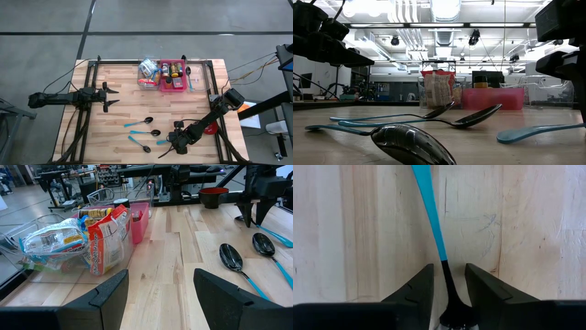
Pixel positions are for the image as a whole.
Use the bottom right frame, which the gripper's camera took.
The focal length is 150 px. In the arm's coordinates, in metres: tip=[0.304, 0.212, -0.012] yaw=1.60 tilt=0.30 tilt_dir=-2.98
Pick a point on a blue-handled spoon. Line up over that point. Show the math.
Blue-handled spoon: at (429, 210)
Going straight down, the gripper lands at: (453, 273)
Gap right in the picture ~ -0.017 m
Gap up in the picture ~ 0.044 m
Picture right, in the arm's axes = (cos(yaw), sin(yaw)) = (cos(1.60), sin(1.60)) = (-0.029, 1.000)
Picture up, in the arm's axes = (-sin(yaw), cos(yaw)) = (-1.000, -0.029)
Move = gap right * picture right + gap up * picture up = -0.017 * (-0.029, 1.000) + 0.044 * (-1.000, -0.029) = (-0.044, -0.018) m
New position = tip + move = (0.304, 0.212) + (-0.044, -0.018) = (0.260, 0.194) m
Distance to move = sqrt((-0.044)**2 + (-0.018)**2) = 0.048 m
Already lined up (within 0.02 m)? 0.048 >= 0.02, so no
